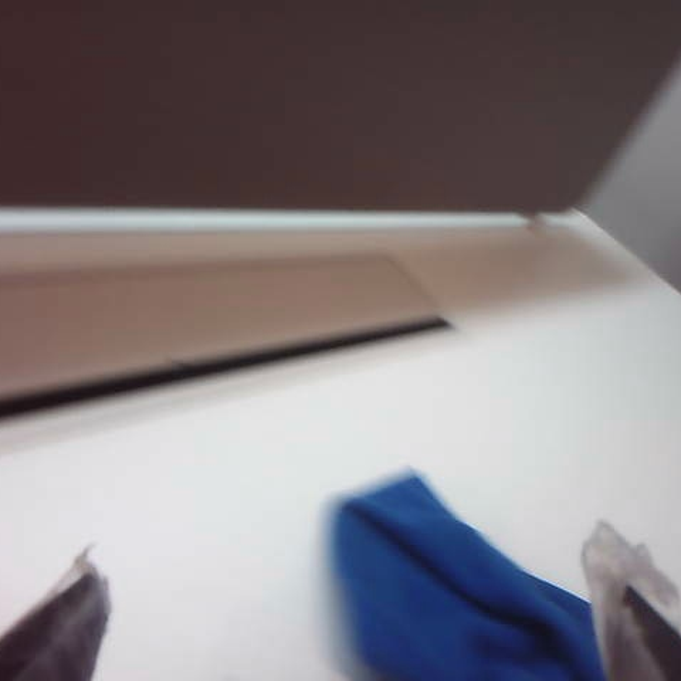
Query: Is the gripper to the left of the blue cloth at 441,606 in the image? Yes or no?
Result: yes
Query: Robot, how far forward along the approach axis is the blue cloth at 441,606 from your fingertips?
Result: 15.4 centimetres from the fingertips.
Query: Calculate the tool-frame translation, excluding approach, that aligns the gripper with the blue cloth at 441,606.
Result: Shift 2.3 centimetres right and 19.2 centimetres down.
